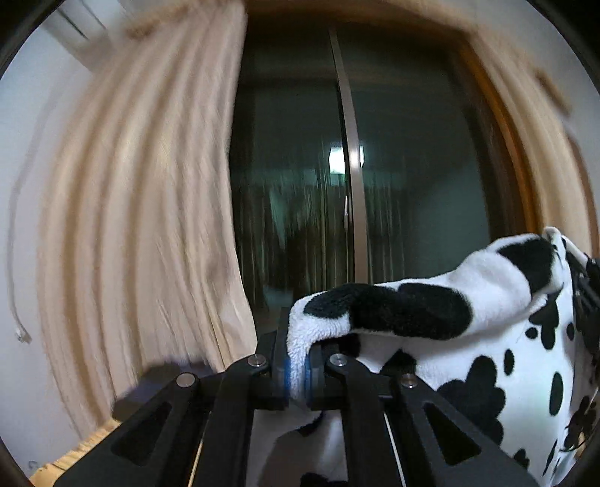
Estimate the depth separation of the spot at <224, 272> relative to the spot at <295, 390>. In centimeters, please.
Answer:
Close to 44.8 centimeters.
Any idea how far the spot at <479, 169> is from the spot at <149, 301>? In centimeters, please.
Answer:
134.6 centimeters
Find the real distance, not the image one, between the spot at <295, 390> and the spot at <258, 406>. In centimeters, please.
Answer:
1.6 centimeters
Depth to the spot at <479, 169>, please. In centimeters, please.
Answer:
Roughly 74.2 centimeters.
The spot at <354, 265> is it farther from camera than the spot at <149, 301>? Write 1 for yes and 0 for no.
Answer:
1
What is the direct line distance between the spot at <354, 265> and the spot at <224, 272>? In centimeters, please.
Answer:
About 37.0 centimeters apart.
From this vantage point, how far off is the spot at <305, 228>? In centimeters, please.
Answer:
The camera is 72.1 centimeters from the spot at <305, 228>.
